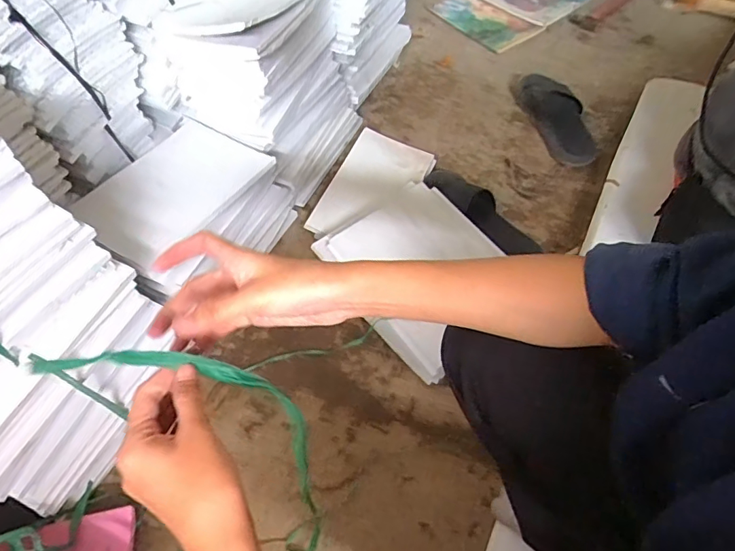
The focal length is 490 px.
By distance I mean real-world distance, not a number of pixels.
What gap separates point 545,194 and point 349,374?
0.522 m

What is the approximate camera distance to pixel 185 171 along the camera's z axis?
0.771 metres

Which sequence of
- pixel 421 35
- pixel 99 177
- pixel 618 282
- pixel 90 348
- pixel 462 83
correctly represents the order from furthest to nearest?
pixel 421 35, pixel 462 83, pixel 99 177, pixel 90 348, pixel 618 282

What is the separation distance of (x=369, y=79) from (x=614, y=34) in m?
0.748

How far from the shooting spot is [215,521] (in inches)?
10.49

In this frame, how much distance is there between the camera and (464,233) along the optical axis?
0.808 meters

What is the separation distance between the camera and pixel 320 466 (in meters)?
0.680

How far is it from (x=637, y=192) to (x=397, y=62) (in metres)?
0.617

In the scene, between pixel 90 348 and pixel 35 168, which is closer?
pixel 90 348

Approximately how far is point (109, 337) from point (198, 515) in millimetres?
412

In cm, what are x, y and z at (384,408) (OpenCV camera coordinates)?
(2.6, 19.7, 72.5)

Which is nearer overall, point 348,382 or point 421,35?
point 348,382

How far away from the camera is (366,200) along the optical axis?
3.185 ft

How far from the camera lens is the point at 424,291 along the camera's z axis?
13.32 inches

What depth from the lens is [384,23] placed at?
1.034 m

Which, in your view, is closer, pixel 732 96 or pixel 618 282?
pixel 618 282

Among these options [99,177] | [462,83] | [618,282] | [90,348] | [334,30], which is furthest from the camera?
[462,83]

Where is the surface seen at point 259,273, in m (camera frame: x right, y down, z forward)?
(-0.073, -0.002, 0.330)

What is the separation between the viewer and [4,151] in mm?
429

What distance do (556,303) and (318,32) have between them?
726mm

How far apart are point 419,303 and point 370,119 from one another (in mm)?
798

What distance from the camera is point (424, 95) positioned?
109.6cm

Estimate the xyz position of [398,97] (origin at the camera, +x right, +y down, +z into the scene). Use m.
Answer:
(0.071, -0.406, 1.096)
